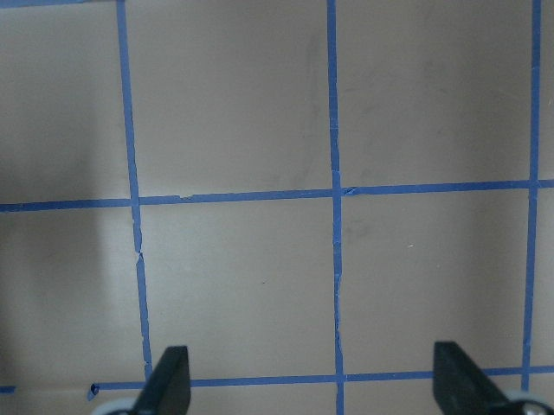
depth of the point at (248, 78)
Measure in inches. Digits only.
Answer:
18.5
depth of the point at (259, 317)
Measure in inches. Digits only.
Answer:
19.7
depth of the point at (242, 300)
Measure in inches. Digits only.
Answer:
19.6
depth of the point at (187, 226)
Measure in inches. Digits only.
Answer:
19.2
depth of the point at (376, 373)
Measure in inches. Digits only.
Answer:
19.9
depth of the point at (370, 389)
Measure in inches. Digits only.
Answer:
20.0
